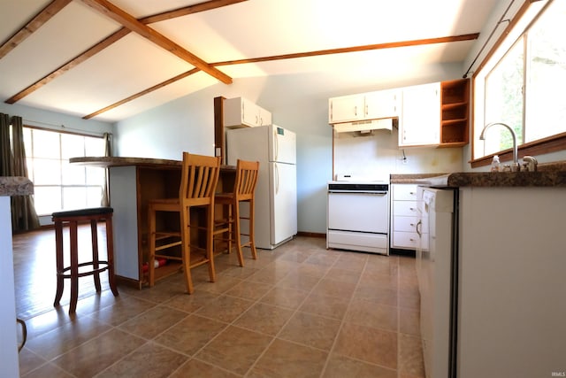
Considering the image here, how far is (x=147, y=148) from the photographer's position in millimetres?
6125

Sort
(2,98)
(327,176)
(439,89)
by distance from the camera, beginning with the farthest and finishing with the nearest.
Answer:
(2,98) > (327,176) > (439,89)

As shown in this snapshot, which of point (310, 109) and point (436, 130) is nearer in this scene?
point (436, 130)

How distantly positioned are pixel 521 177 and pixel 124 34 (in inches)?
174

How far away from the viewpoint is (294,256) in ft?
9.50

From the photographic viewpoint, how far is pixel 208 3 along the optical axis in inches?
104

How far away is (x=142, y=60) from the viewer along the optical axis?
4.05 metres

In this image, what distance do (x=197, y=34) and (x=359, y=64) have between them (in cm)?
228

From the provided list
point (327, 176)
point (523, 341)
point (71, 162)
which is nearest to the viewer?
point (523, 341)

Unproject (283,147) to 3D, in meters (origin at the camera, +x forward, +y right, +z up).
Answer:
(3.32, 0.01, 0.56)

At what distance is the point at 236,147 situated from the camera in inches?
132

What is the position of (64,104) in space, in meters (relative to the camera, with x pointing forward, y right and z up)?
(5.23, -4.68, 1.81)

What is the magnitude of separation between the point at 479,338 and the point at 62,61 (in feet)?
18.6

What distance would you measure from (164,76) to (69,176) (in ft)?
11.9

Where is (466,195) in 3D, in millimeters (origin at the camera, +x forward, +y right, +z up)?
(691, 518, -17)

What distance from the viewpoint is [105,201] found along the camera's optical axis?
6.34 metres

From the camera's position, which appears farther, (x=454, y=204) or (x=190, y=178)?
(x=190, y=178)

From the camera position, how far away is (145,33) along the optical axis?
3.15 m

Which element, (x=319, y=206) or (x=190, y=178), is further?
(x=319, y=206)

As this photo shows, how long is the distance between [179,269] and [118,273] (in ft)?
1.68

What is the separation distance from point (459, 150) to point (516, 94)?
3.92 feet

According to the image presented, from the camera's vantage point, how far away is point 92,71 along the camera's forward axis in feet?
13.8

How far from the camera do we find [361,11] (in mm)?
2484
